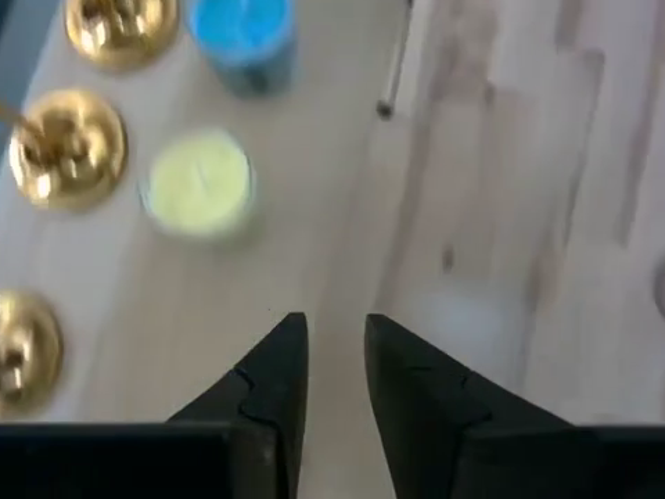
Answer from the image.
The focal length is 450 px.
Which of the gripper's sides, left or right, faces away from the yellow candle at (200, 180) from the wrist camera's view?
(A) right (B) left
A
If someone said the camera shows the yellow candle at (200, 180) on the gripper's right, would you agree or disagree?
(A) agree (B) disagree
B
